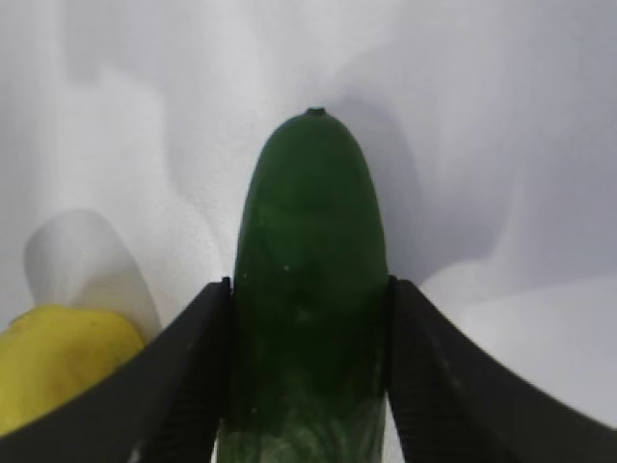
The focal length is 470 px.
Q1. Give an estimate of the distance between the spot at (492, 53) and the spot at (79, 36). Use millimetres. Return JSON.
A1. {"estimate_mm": 115}

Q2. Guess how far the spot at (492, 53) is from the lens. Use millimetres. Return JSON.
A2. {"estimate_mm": 118}

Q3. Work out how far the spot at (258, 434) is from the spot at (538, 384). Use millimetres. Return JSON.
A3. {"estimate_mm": 82}

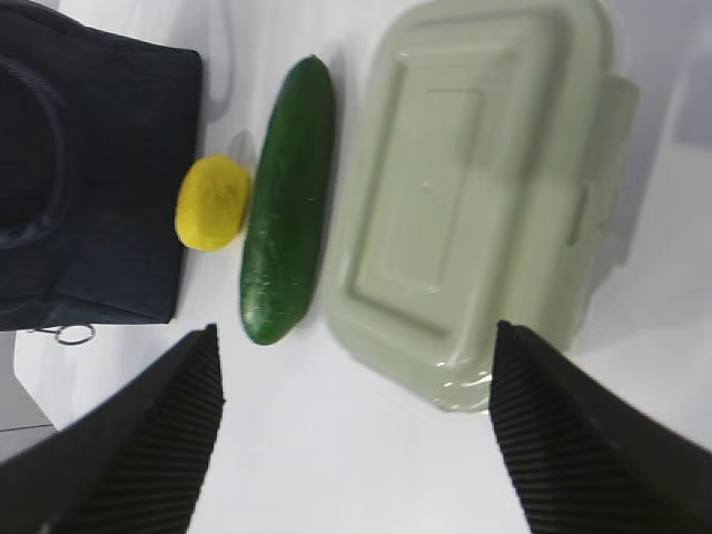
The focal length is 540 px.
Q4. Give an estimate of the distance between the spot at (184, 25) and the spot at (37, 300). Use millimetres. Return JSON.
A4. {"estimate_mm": 269}

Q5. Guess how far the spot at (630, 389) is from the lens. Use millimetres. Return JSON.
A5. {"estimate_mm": 202}

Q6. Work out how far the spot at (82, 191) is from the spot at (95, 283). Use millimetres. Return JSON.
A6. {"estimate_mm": 69}

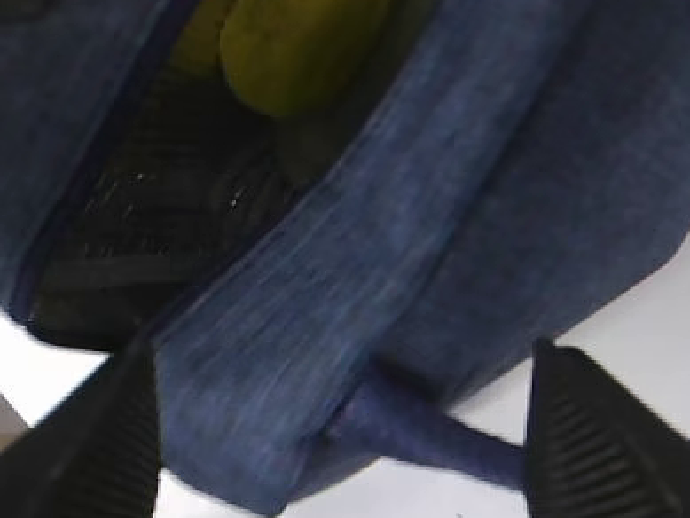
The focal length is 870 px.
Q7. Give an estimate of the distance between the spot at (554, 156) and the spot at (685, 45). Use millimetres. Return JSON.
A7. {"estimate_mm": 37}

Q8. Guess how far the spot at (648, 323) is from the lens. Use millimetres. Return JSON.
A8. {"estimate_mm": 305}

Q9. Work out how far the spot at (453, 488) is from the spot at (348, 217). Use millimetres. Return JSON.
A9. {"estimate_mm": 211}

